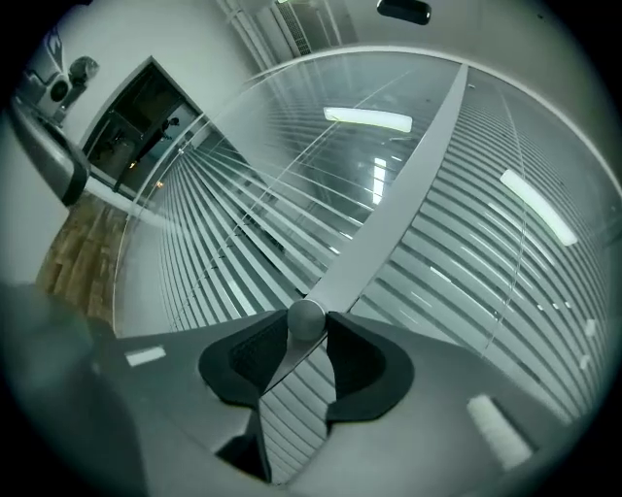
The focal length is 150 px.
How far into the scene is the point at x=318, y=332, counting from the camera, in inches?

4.0 in.

Camera distance of the round knob at x=307, y=317, in inches?

It's about 4.1 in away.

Report the depth value at the point at x=311, y=305. Use inches.

Somewhere near 4.1 in.

